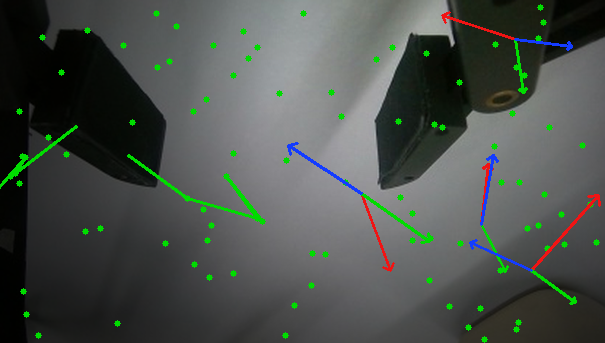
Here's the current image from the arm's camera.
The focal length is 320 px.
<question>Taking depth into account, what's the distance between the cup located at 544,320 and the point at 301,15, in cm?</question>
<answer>approx. 18 cm</answer>
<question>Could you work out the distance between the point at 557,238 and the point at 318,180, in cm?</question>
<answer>approx. 12 cm</answer>
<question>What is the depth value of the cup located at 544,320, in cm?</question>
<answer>approx. 15 cm</answer>
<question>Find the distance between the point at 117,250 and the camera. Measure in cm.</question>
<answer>approx. 23 cm</answer>
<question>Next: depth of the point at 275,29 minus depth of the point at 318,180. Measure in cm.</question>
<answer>approx. -3 cm</answer>
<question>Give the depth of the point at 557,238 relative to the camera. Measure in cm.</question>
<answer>approx. 16 cm</answer>
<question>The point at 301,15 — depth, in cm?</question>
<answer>approx. 13 cm</answer>
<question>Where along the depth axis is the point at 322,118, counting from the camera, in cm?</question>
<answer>approx. 15 cm</answer>
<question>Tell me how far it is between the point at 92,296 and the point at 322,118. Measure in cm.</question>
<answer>approx. 26 cm</answer>
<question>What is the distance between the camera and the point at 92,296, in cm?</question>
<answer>approx. 27 cm</answer>
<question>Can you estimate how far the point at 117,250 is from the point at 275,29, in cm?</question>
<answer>approx. 20 cm</answer>
